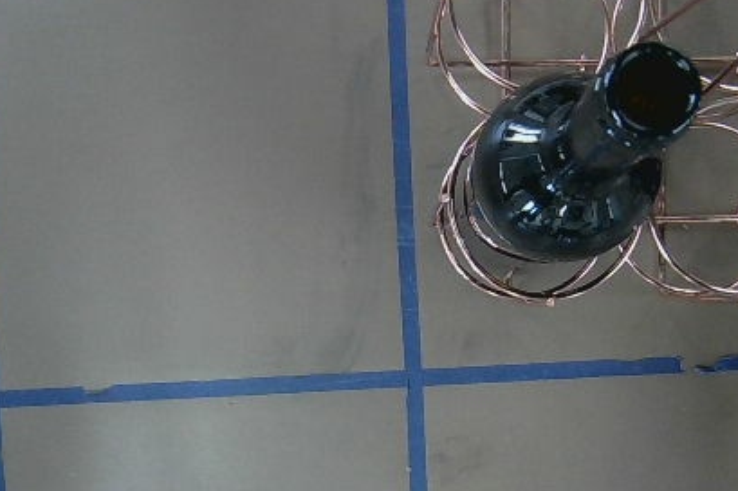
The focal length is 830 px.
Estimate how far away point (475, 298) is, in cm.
47.7
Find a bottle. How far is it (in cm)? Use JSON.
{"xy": [569, 152], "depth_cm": 27.0}
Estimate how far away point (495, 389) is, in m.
0.480
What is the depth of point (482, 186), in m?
0.322
